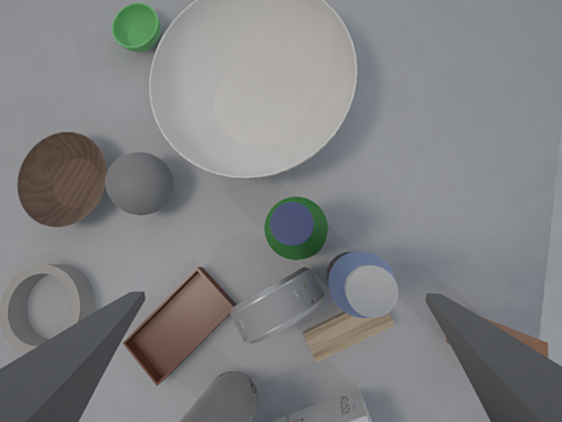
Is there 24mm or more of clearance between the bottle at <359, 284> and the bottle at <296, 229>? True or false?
False
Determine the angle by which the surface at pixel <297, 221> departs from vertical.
90°
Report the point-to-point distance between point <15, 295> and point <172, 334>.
183mm
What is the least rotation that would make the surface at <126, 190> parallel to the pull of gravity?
66°
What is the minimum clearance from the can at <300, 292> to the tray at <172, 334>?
12mm
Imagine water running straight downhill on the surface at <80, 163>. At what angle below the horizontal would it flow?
0°
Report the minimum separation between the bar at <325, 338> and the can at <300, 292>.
22mm
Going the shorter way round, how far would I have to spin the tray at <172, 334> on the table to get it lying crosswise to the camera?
45°
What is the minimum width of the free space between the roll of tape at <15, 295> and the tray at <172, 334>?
51mm
